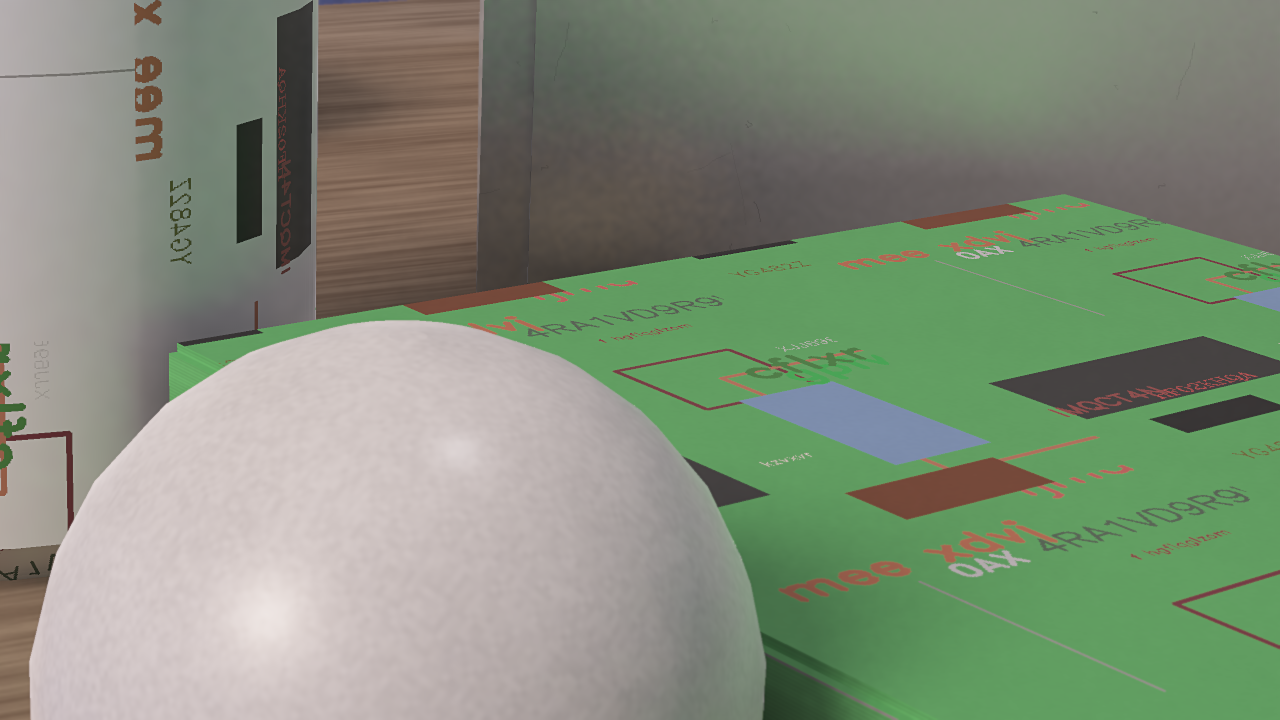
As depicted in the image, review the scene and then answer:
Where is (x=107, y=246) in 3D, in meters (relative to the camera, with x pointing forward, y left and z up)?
(0.303, 0.057, 0.012)

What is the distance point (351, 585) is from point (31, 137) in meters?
0.116

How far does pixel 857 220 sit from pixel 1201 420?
4.60 inches

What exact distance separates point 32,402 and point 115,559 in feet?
0.342

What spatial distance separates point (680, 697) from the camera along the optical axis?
0.668ft

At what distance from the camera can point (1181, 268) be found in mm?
352

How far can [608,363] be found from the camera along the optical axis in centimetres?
30.4

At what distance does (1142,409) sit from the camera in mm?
296

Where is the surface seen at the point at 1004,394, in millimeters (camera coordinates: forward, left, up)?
(299, -38, -4)

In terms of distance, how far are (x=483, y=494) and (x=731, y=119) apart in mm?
205

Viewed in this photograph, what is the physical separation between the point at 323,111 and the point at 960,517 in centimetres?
31.4

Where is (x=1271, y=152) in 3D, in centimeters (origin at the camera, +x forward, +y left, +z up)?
(40.4, -9.0, 2.9)

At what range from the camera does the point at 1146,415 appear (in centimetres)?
29.4

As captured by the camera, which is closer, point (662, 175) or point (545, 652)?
point (545, 652)

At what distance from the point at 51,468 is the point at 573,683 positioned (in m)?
0.125

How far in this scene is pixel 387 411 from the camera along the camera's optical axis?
0.669 feet

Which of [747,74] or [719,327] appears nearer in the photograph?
[719,327]

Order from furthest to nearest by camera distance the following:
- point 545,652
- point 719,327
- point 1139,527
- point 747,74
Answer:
point 747,74 → point 719,327 → point 1139,527 → point 545,652

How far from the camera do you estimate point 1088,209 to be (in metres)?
0.380

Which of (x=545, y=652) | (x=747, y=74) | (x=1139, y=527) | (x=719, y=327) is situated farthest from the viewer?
(x=747, y=74)

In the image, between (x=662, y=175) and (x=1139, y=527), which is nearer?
(x=1139, y=527)

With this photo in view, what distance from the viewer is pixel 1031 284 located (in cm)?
34.2

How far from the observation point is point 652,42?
0.395 m
